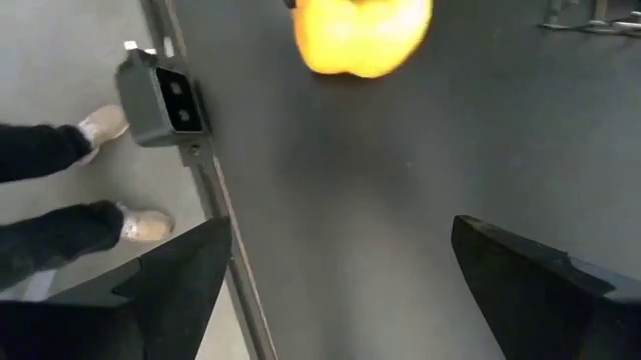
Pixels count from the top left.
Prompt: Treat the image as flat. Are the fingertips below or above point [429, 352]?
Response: above

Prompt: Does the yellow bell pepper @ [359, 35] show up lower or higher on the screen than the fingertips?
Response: higher

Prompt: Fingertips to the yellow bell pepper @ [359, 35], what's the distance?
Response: around 11.0 cm

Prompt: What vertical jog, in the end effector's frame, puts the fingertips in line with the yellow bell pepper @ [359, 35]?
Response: 6.7 cm up

